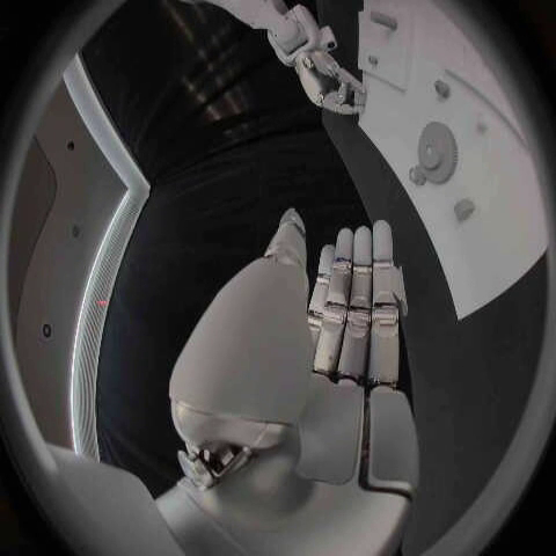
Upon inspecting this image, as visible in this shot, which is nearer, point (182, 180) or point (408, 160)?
point (408, 160)

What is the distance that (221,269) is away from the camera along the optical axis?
75.7 cm

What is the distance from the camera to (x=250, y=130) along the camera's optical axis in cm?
123.5

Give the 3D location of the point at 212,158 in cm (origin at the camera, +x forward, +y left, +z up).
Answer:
(125.3, 65.4, 92.9)

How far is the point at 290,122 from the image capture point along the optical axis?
1.216 m

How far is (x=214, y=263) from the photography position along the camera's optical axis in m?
0.777

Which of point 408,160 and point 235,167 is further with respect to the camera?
point 235,167

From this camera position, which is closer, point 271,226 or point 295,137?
point 271,226

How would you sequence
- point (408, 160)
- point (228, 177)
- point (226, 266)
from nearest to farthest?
point (408, 160)
point (226, 266)
point (228, 177)

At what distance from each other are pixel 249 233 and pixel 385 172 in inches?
27.35

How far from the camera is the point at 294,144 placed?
1184 millimetres

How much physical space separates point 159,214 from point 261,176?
0.880 metres

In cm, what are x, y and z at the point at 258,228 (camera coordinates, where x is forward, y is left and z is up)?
(83.5, 12.0, 22.1)

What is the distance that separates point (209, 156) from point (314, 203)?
1.162 meters

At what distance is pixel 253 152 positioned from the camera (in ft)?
3.889

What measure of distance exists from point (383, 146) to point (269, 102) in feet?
4.391

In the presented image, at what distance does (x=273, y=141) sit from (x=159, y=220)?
112.9 cm

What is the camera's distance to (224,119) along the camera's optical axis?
1.124 meters

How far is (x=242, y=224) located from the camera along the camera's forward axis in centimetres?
86.0

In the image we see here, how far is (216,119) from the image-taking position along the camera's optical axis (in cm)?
109.3

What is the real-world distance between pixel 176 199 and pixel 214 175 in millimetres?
357

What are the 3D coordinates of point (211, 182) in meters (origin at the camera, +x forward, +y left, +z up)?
(1.077, 0.545, 0.609)

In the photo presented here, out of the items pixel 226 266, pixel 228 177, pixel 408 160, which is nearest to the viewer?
pixel 408 160
